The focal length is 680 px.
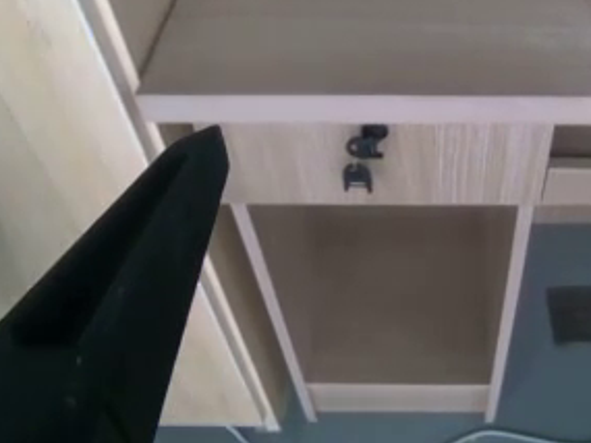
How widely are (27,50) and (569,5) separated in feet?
1.377

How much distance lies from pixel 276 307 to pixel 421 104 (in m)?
0.372

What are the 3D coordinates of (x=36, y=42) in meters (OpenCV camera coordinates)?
(-0.176, -0.125, 0.502)

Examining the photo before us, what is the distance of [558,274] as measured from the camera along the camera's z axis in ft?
3.703

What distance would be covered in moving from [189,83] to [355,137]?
13.1 cm

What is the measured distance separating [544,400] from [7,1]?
35.41 inches

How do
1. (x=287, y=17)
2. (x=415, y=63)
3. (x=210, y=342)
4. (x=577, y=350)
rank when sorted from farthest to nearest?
(x=577, y=350) > (x=210, y=342) > (x=287, y=17) > (x=415, y=63)

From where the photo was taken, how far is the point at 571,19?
524 mm

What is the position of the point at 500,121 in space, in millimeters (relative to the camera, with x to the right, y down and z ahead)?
(154, -75, 493)

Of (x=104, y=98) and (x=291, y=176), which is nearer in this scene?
(x=104, y=98)

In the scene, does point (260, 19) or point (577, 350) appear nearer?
point (260, 19)

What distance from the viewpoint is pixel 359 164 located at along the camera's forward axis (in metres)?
0.554

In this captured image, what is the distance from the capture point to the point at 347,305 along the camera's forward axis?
1023mm

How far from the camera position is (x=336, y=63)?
20.65 inches

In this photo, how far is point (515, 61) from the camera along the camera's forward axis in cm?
50.2

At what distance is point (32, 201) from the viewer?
642 mm

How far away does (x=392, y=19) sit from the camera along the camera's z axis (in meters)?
0.549

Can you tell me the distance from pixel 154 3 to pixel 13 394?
52.1 centimetres

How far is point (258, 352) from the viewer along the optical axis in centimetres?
90.2

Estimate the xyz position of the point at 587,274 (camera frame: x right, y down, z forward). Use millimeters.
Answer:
(506, 96, 1120)

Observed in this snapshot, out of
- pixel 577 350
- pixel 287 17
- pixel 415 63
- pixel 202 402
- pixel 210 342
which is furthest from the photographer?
pixel 577 350

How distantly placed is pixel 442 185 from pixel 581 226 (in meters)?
0.708

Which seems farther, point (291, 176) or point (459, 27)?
point (291, 176)
